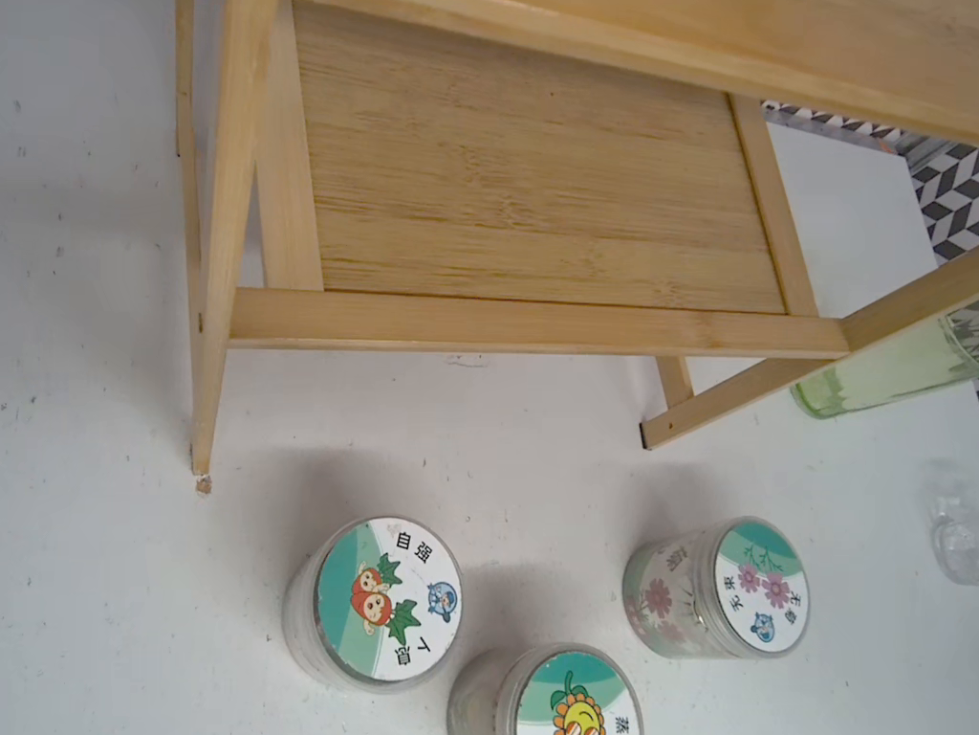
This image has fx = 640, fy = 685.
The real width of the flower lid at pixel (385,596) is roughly 7.5cm.
